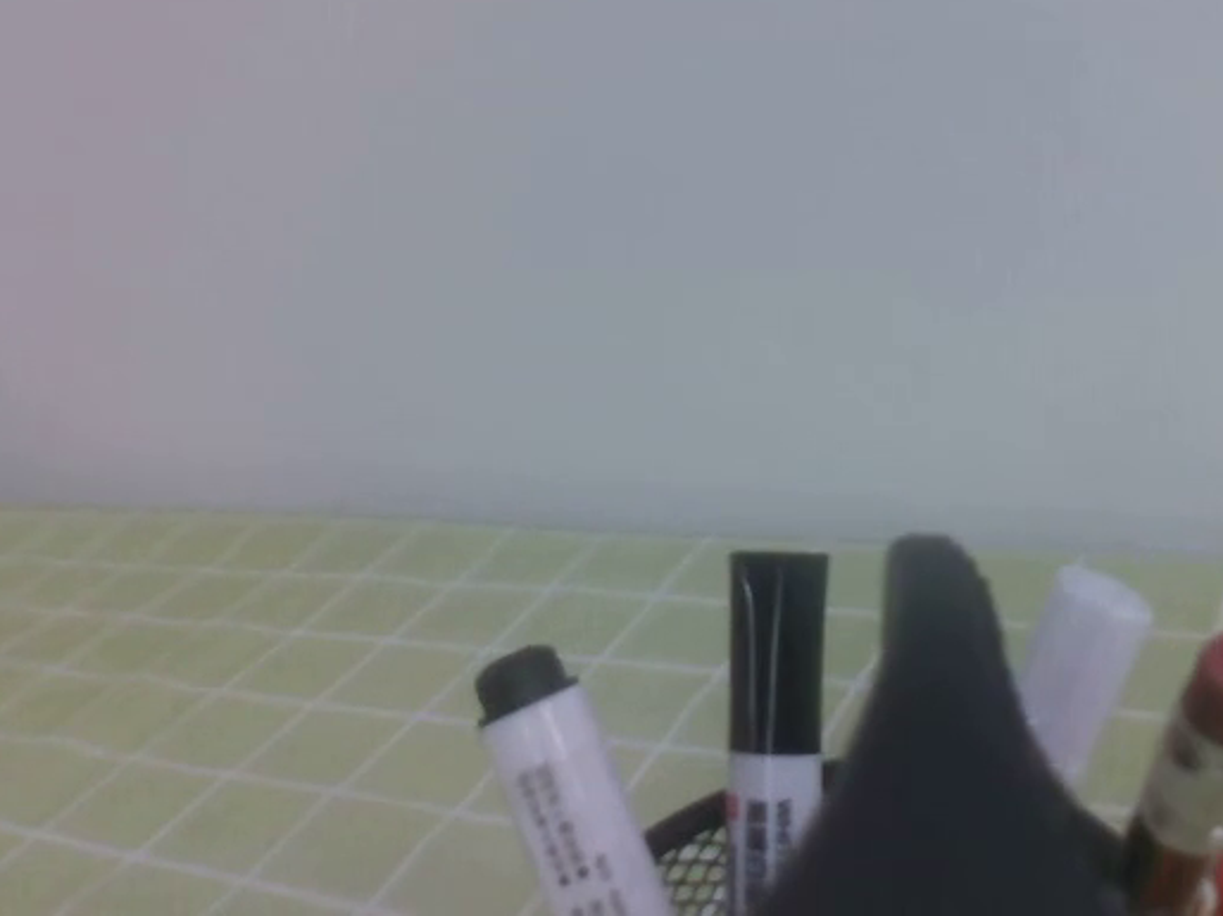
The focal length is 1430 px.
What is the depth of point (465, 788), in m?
0.426
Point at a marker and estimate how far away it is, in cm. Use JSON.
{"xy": [538, 726], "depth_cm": 21.7}
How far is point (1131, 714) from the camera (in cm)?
41.0
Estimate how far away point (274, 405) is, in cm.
61.3
